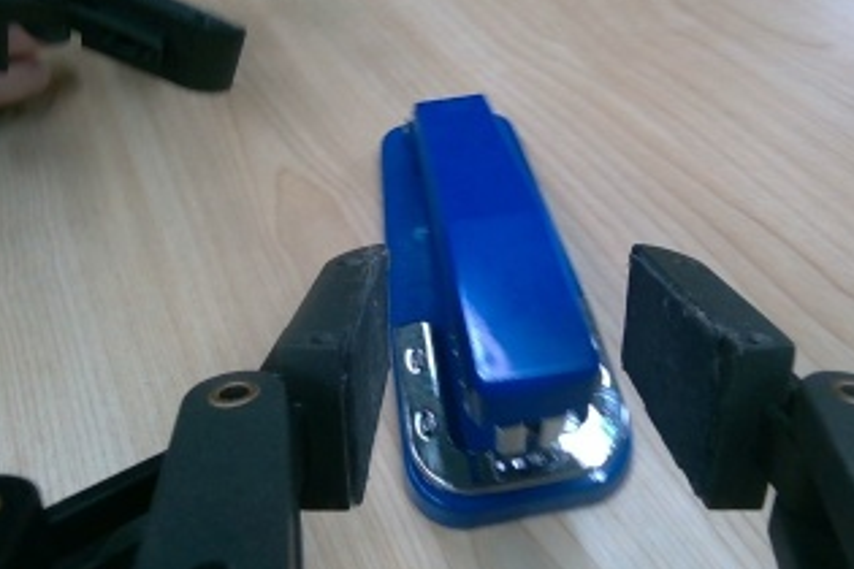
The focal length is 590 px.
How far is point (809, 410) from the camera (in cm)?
6.5
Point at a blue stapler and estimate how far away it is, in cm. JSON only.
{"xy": [513, 413], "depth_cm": 10.6}
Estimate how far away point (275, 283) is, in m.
0.19
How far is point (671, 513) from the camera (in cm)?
14.4
